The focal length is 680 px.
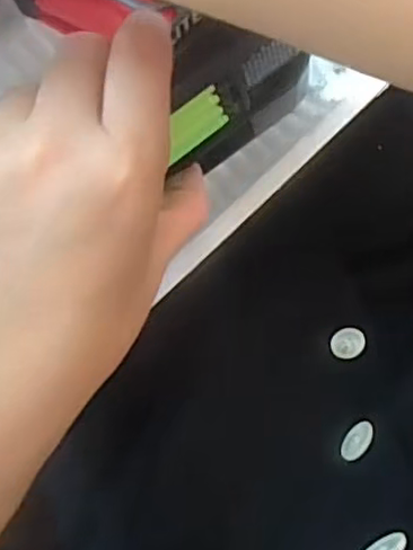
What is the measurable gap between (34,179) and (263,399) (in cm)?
19.0

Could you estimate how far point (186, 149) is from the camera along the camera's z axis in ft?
0.881

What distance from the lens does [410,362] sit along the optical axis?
0.320 meters

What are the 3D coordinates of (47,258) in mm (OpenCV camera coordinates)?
(-43, -6, 204)

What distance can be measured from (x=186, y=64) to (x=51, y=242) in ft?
0.253

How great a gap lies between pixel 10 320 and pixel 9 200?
0.034m

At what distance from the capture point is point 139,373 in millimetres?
397

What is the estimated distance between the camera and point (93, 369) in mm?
226

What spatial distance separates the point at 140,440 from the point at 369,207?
0.184m

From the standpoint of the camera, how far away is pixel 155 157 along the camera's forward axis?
208 millimetres

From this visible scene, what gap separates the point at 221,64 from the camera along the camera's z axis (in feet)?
0.771

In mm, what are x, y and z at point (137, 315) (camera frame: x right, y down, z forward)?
(-21, 11, 232)

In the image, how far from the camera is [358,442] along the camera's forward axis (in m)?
0.298

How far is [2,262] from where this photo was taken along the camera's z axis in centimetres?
20.5

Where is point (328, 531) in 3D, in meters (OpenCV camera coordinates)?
(0.048, 0.094, 0.274)

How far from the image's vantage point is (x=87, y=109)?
20.8 centimetres
